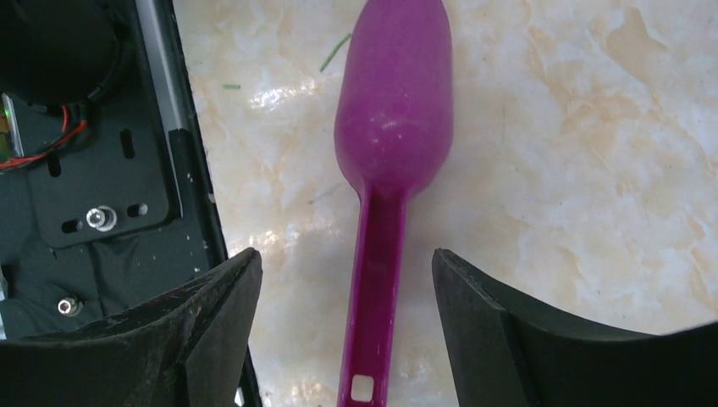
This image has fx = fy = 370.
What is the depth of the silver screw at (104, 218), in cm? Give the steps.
True size ≈ 1.5 cm
Endpoints: (88, 211), (115, 224)
Size in pixels = √((115 - 88)² + (224 - 211)²) = 30 px
Distance from the camera = focal length · true size / size in pixels = 370 · 1.5 / 30 = 18.5 cm
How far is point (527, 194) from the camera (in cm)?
19.7
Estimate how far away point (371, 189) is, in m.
0.174
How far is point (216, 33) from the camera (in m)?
0.203
